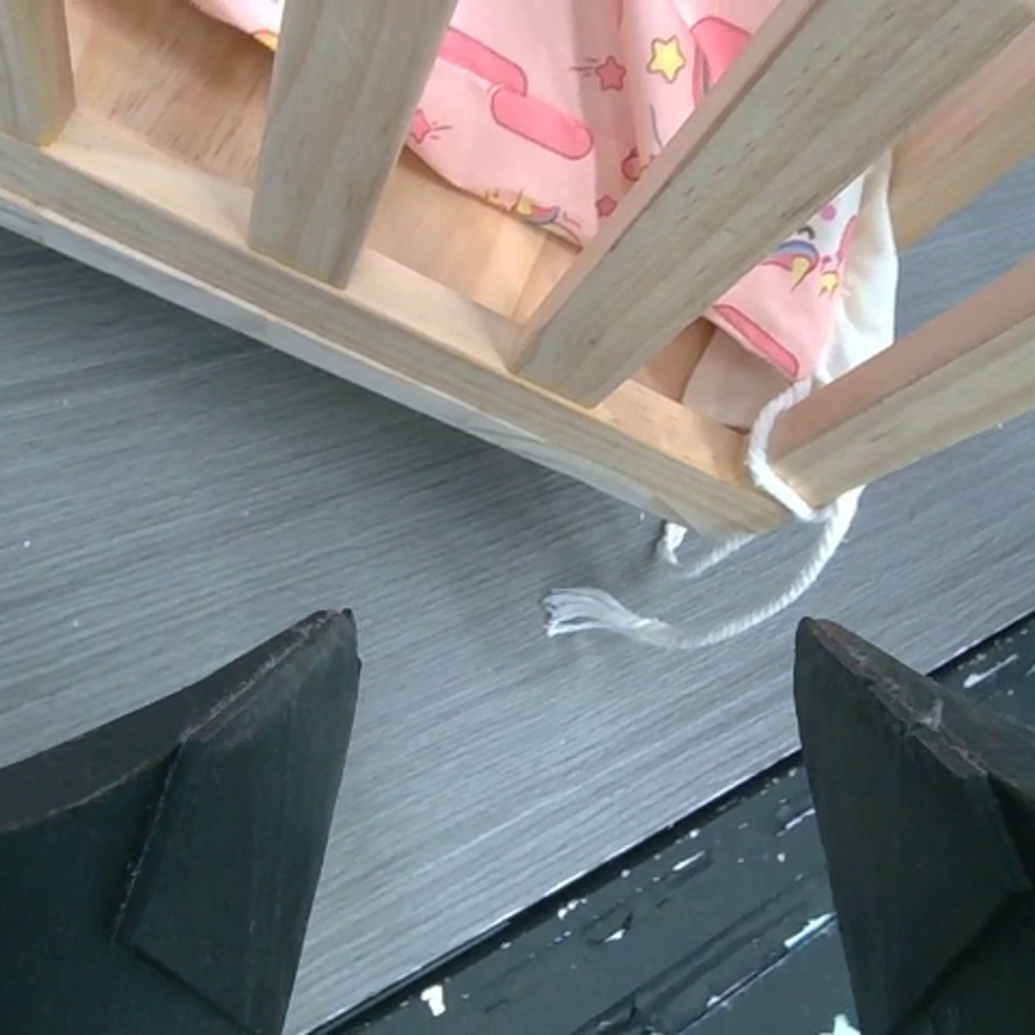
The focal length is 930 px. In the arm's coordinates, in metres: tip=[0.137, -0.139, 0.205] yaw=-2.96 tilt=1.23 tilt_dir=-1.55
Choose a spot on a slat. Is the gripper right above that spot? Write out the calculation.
Slat: at (846, 70)
Going straight down, the gripper lands at: (342, 740)
Error right in the image ~ 0.020 m
Error up in the image ~ 0.076 m
Image right, in the arm's axes = (cos(yaw), sin(yaw)) = (cos(-2.96), sin(-2.96)) = (-0.984, -0.181)
Image up, in the arm's axes = (-sin(yaw), cos(yaw)) = (0.181, -0.984)
Move = error right * image right + error up * image up = 0.020 * (-0.984, -0.181) + 0.076 * (0.181, -0.984) = (-0.006, -0.078) m
Target = tip + move = (0.137, -0.139) + (-0.006, -0.078) = (0.131, -0.217) m
Length of the move = sqrt((-0.006)**2 + (-0.078)**2) = 0.078 m
Lined up (within 0.02 m)? 0.078 >= 0.02, so no
